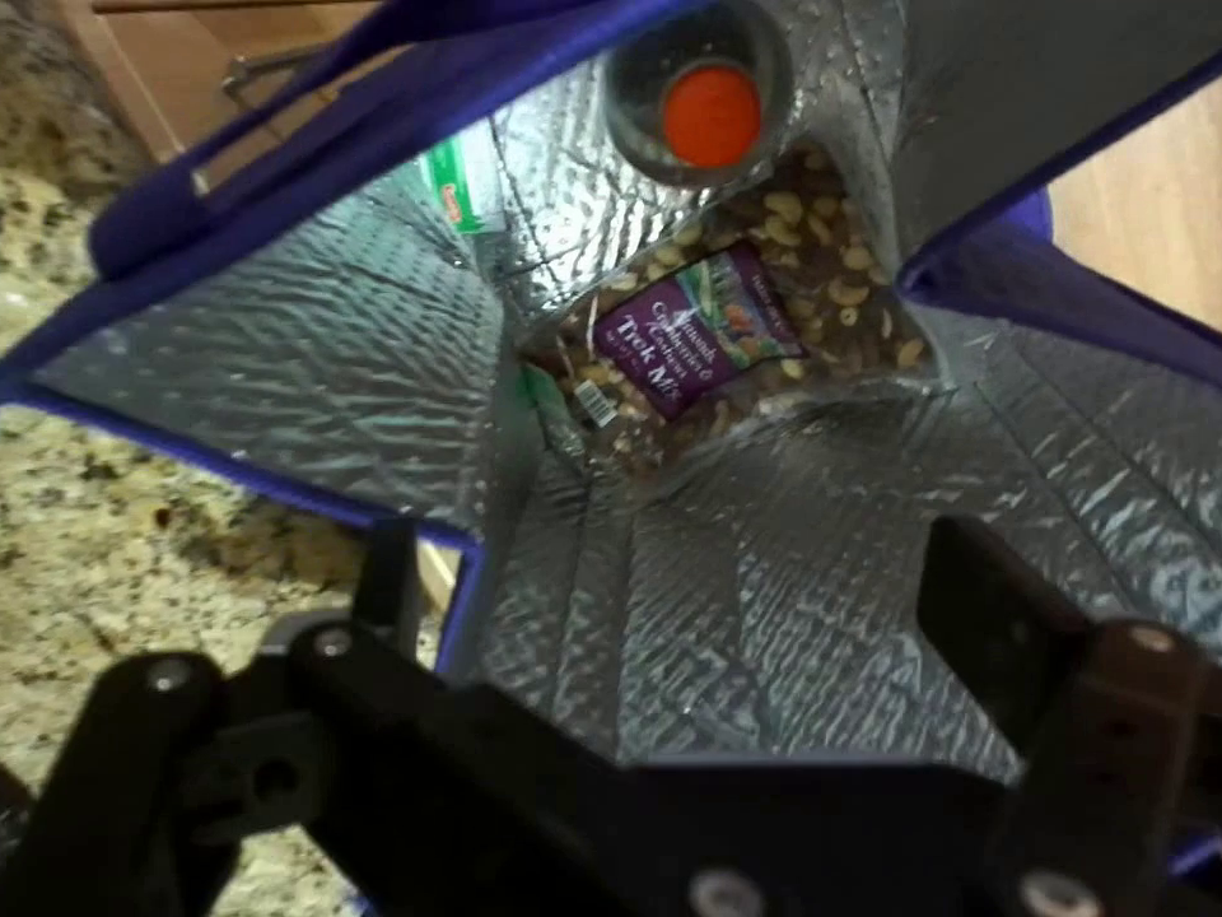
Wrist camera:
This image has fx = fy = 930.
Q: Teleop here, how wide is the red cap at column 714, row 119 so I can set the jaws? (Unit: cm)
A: 4.9 centimetres.
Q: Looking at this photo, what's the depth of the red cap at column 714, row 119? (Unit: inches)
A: 18.9 inches.
